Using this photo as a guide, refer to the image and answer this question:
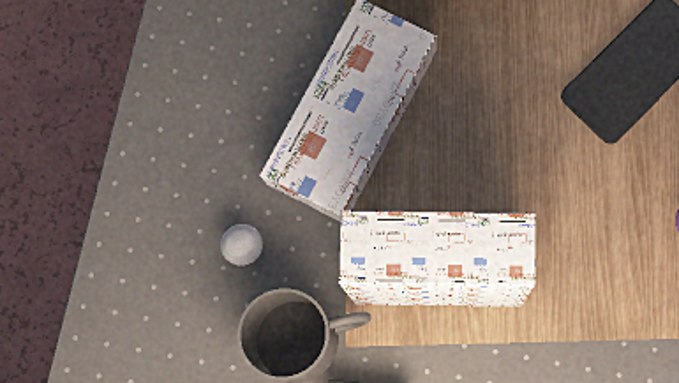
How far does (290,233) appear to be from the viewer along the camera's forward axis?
50.33 inches

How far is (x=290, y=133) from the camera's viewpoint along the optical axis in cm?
123.9

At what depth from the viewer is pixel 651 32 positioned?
1.275 m

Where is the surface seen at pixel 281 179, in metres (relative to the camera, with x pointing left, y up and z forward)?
(0.054, 0.012, 1.232)

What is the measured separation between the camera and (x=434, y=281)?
41.46 inches

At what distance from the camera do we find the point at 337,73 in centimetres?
124.6

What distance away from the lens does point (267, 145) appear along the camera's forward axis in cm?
129.6

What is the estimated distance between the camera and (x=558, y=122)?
1275 millimetres

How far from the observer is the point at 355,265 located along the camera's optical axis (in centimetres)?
106.1

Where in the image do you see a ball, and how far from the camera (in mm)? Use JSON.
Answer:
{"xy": [242, 244], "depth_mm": 1240}
